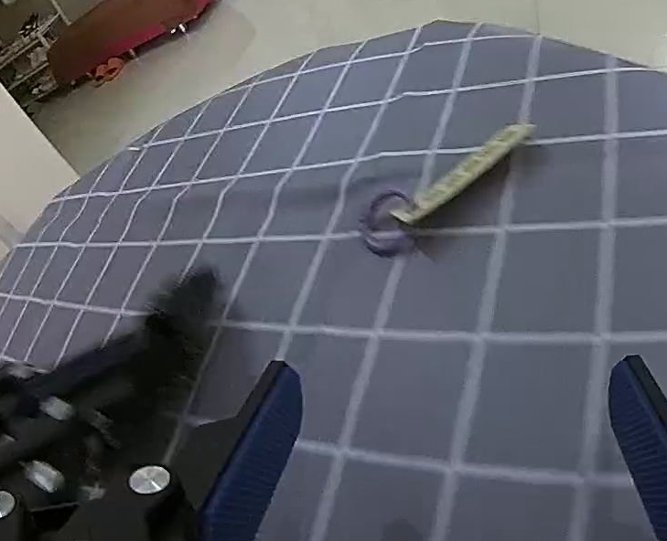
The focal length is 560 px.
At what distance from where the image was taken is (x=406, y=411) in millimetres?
149

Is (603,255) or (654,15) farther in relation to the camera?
(654,15)

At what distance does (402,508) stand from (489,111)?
0.484 feet

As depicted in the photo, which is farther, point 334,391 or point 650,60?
point 650,60

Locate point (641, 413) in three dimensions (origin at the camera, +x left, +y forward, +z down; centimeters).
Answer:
(-5.5, 9.0, 2.8)

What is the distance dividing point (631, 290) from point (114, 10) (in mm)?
3180

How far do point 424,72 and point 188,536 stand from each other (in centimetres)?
21.7

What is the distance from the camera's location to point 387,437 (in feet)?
0.48

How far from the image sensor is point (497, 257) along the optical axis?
0.539ft

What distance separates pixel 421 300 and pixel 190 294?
93 mm

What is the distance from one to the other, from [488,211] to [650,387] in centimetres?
9.4

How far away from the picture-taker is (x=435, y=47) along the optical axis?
9.82 inches

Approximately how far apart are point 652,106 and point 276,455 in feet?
0.54

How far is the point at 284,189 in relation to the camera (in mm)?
236

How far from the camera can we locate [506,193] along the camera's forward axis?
17.7cm

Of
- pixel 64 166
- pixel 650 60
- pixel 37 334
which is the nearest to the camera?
pixel 37 334

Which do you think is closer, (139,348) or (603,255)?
(603,255)

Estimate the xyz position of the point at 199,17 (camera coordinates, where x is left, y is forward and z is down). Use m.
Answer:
(0.806, 2.898, -1.377)

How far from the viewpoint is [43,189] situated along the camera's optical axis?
166.0cm

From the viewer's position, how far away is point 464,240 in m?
0.17

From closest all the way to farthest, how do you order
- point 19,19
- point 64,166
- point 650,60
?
point 650,60 < point 64,166 < point 19,19

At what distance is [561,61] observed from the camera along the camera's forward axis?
0.666 feet

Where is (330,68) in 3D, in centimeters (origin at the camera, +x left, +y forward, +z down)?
(0.4, 28.4, -10.5)
